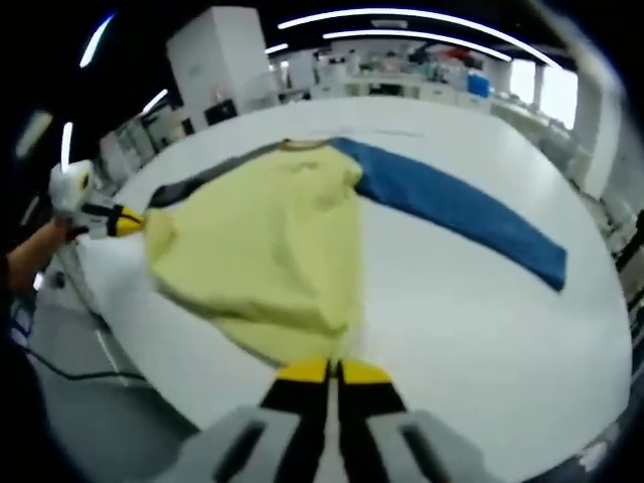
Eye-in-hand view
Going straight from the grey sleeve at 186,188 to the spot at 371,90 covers 505 cm.
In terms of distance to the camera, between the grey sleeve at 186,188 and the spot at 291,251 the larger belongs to the grey sleeve at 186,188.
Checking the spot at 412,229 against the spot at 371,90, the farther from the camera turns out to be the spot at 371,90.
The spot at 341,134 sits 42 cm from the camera.
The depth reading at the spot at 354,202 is 25 cm.
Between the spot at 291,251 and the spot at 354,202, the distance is 11 cm.
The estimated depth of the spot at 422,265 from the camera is 18 cm.
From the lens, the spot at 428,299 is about 16 cm away.
